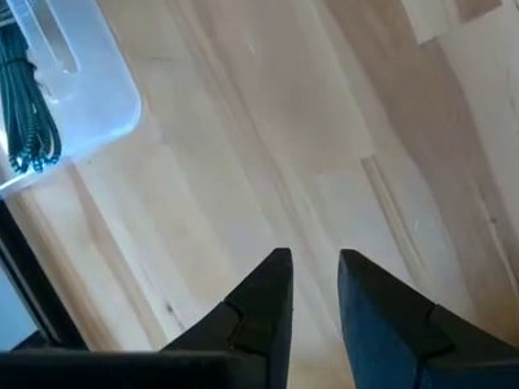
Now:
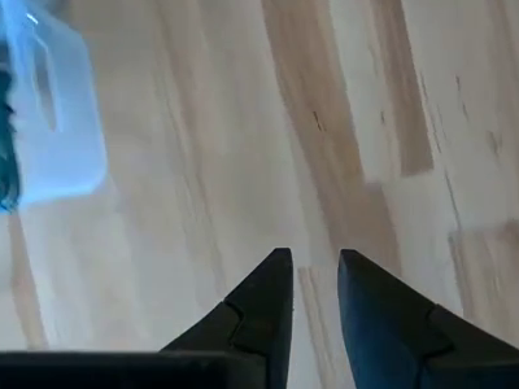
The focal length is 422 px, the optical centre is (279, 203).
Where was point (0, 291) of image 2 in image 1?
[84, 243]
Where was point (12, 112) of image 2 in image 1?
[34, 67]
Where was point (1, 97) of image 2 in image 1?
[20, 54]
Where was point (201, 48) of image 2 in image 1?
out of view
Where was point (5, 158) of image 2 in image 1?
[37, 113]
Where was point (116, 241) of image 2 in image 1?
[171, 174]
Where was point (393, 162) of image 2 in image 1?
[448, 9]
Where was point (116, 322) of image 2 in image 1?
[193, 251]
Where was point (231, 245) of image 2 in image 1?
[284, 151]
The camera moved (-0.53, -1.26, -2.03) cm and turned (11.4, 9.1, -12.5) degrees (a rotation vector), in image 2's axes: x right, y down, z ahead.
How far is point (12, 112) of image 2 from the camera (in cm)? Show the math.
In image 1: (34, 67)
Lens distortion: small
With the camera's turn undone = (34, 67) rotated by (-11.4, -9.1, 12.5) degrees = (-17, 87)
Parallax in x = -17 - 12 = -29 px
Pixels from centre = -17 - 279 = -296 px
Depth = (focal length * move right - pixels from centre * move ahead) / parallax = (422 * (-0.53) - (-296) * (-2.03)) / (-29) = (-223.66 - 600.88) / (-29) = -824.54 / (-29) = 28.4 cm
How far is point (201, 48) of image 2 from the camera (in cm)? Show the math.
In image 1: out of view, so can't triangulate
Depth by eye ~ 29.4 cm
